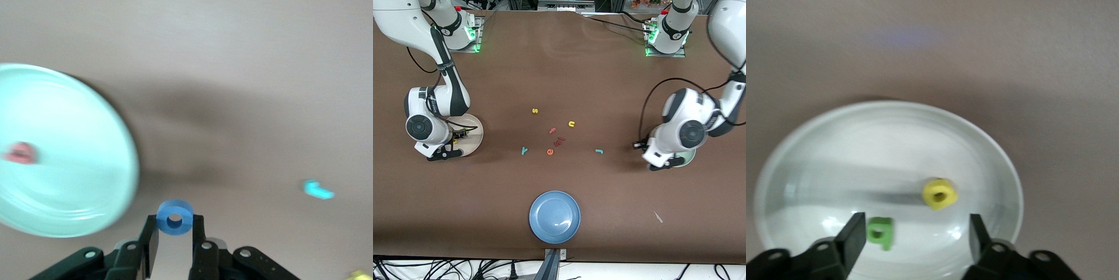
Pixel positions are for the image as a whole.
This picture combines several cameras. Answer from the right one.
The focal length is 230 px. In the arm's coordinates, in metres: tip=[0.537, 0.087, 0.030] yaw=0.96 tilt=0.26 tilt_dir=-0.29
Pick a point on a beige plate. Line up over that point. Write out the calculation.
Beige plate: at (997, 158)
Going straight down, the gripper lands at: (917, 198)
Error right in the image ≈ 0.060 m
Error up in the image ≈ 0.042 m
Image right, in the arm's axes = (cos(yaw), sin(yaw)) = (cos(0.96), sin(0.96)) = (0.574, 0.819)
Image up, in the arm's axes = (-sin(yaw), cos(yaw)) = (-0.819, 0.574)
Move = error right · image right + error up · image up = 0.060 · (0.574, 0.819) + 0.042 · (-0.819, 0.574) = (0.000, 0.073) m
New position = tip + move = (0.537, 0.087) + (0.000, 0.073) = (0.537, 0.160) m
Length of the move = √(0.000² + 0.073²) = 0.073 m
Lined up to begin with (within 0.02 m)? 0.073 ≥ 0.02, so no
